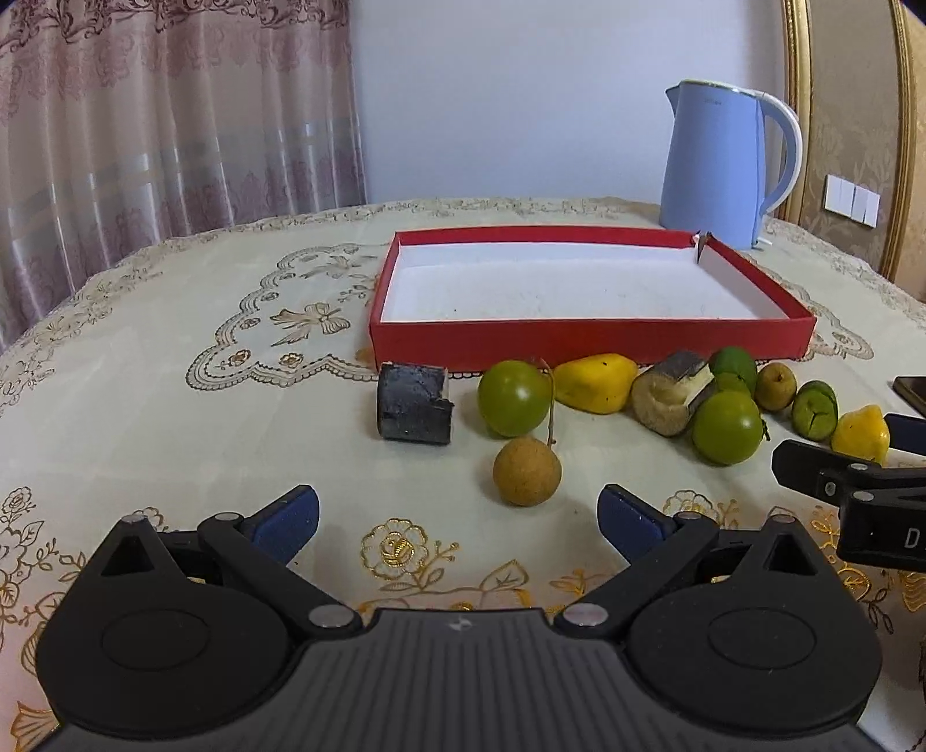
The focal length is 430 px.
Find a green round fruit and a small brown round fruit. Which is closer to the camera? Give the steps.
Green round fruit: at (513, 387), depth ≈ 19.3 cm
Small brown round fruit: at (525, 471), depth ≈ 15.9 cm
Compare the depths: 15.9 < 19.3
Answer: small brown round fruit
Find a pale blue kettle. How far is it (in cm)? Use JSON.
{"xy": [715, 168], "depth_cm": 44.4}
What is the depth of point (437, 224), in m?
0.53
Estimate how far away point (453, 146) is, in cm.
118.5
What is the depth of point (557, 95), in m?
1.03
